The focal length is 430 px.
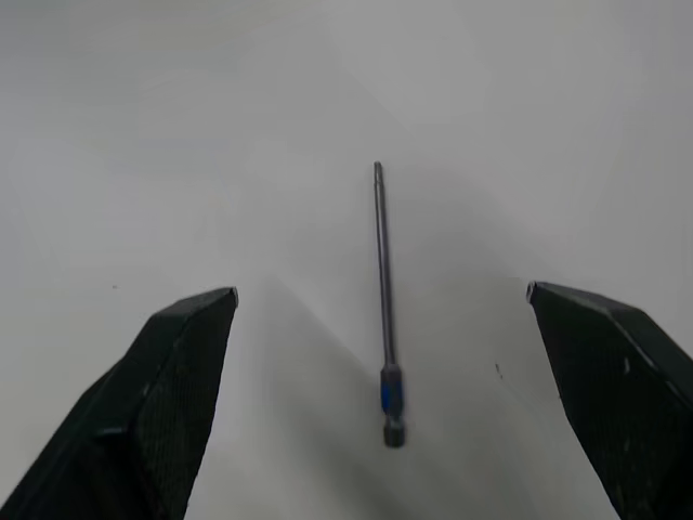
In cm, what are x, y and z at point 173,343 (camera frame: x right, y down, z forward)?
(-2.6, 1.3, 6.7)

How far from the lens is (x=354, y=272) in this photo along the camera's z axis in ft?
0.500

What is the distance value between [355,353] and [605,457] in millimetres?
85

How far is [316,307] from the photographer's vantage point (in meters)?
0.150

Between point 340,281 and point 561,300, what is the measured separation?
78 millimetres

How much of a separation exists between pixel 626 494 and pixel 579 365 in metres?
0.022

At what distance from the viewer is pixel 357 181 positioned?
15.8 centimetres

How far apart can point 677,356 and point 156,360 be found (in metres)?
0.078

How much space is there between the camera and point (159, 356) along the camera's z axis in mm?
65

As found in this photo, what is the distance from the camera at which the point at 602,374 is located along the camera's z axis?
0.238ft

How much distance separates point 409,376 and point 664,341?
88 millimetres

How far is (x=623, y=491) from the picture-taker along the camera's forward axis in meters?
0.067

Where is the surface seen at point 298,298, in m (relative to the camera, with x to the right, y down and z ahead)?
(-0.015, 0.013, 0.150)

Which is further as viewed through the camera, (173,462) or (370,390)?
(370,390)

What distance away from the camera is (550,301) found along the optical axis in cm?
9.3

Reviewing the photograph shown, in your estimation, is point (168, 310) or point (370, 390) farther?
point (370, 390)

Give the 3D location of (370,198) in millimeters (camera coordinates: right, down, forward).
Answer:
(11, -22, 157)

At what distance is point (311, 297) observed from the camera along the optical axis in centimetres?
15.0

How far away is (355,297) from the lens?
0.151 meters
